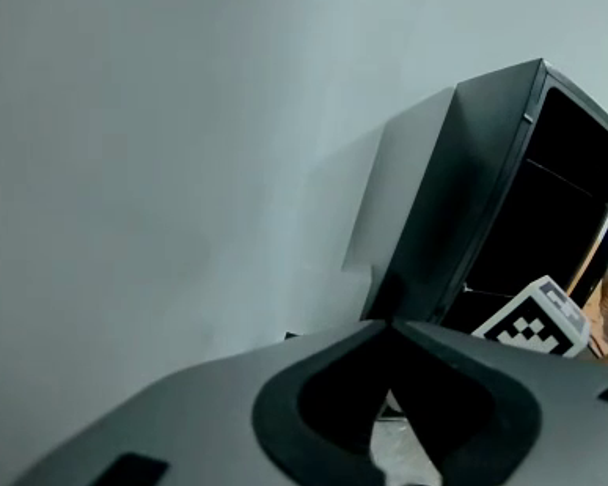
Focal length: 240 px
<question>Check the photo: how much farther is the spot at (417, 30) than the black fridge at (481, 200)?</question>
<answer>10.3 cm</answer>
<question>Check the photo: how much farther is the spot at (461, 46) than the spot at (448, 348)?</question>
<answer>35.5 cm</answer>
<question>Check the photo: how much farther is the spot at (316, 230) than the spot at (560, 315)?</question>
<answer>59.9 cm</answer>
<question>I want to know how far the spot at (327, 200) is from the camera.</question>
<answer>65.7 cm</answer>
<question>Judging from the image, how far is the spot at (501, 16) from the black fridge at (481, 200)?</question>
<answer>64.4 cm</answer>
